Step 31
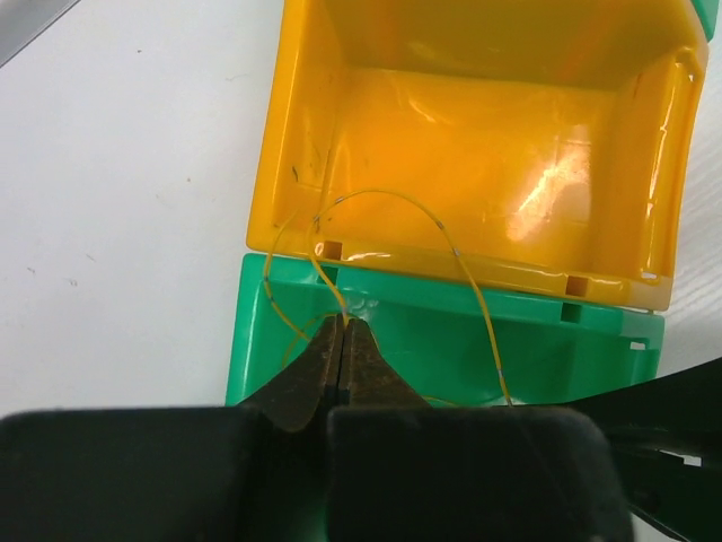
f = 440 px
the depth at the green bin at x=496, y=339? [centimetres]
23.2 centimetres
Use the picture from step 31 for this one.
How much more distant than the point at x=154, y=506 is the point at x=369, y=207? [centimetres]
21.0 centimetres
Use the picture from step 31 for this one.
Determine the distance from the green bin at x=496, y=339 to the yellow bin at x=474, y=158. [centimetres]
9.6 centimetres
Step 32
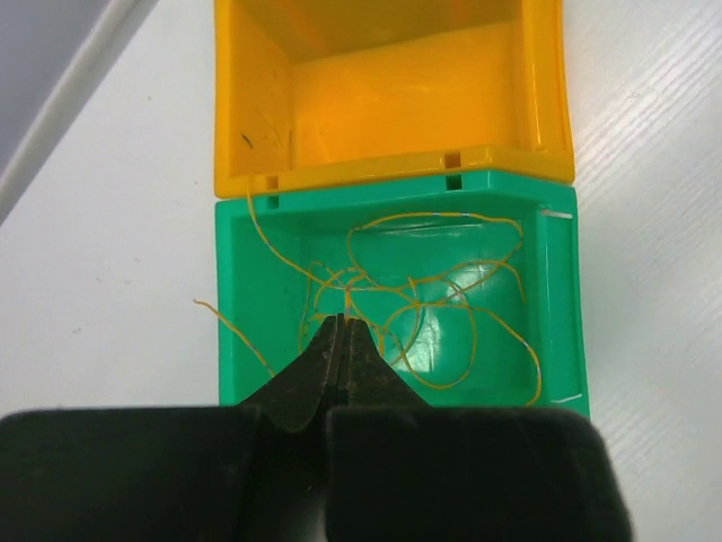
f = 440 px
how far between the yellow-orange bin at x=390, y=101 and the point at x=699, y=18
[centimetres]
17.0 centimetres
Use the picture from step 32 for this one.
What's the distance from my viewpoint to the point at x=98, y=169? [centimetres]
35.6 centimetres
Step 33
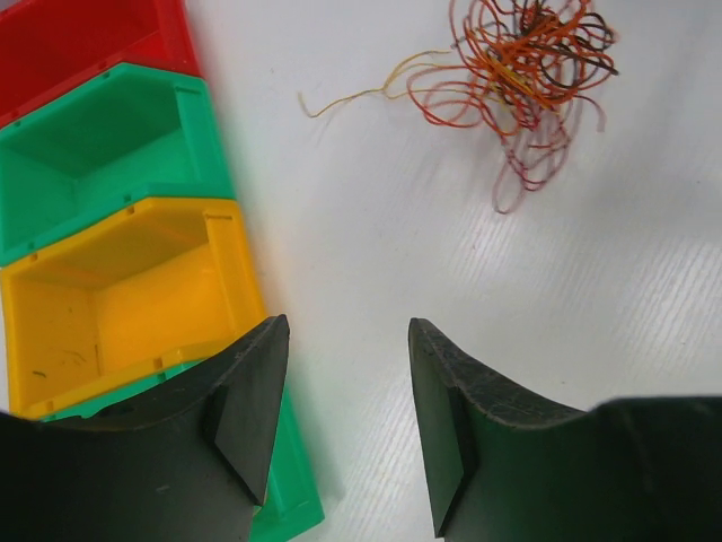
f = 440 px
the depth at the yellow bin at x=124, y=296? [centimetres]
38.5 centimetres
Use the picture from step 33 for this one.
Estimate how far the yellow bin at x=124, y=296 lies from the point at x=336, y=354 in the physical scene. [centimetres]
20.2 centimetres
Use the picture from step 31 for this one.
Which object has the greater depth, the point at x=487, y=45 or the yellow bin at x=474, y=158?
the yellow bin at x=474, y=158
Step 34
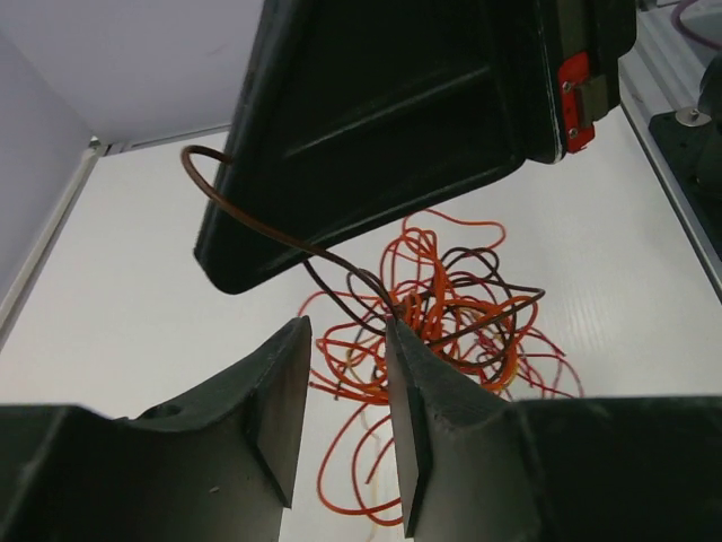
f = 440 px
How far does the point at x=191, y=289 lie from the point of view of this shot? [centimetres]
46.8 centimetres
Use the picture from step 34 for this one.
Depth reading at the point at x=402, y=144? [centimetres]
10.2 centimetres
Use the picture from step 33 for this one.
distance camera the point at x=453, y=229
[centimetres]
32.6 centimetres
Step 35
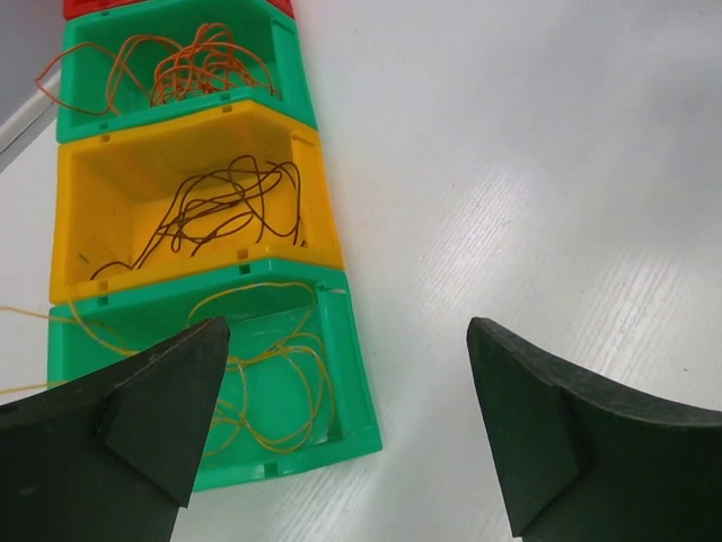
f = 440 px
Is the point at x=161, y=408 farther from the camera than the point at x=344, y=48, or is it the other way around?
the point at x=344, y=48
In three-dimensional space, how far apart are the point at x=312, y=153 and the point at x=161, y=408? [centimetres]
26.4 centimetres
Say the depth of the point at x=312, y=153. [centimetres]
33.4 centimetres
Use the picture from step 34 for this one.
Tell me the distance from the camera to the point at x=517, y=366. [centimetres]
34.1 centimetres
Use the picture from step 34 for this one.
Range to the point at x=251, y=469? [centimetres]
8.4 centimetres
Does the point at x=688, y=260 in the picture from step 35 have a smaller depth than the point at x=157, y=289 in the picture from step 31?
no
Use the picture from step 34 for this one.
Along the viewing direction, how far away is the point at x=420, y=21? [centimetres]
9.2 centimetres
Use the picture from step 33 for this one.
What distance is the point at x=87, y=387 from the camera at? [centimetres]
28.9 centimetres
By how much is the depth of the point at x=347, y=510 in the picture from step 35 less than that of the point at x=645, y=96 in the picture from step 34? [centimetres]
18.8 centimetres
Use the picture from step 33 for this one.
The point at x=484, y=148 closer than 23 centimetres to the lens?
no
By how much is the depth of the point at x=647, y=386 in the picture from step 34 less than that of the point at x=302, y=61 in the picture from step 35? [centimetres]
9.7 centimetres
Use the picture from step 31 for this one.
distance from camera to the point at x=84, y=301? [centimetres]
26.3 centimetres
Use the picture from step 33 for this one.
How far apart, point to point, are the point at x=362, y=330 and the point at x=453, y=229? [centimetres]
10.1 centimetres
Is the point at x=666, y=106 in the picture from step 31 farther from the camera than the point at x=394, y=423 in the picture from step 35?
no
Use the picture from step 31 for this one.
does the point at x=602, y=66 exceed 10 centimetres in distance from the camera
yes
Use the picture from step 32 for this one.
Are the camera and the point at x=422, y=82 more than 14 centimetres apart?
yes
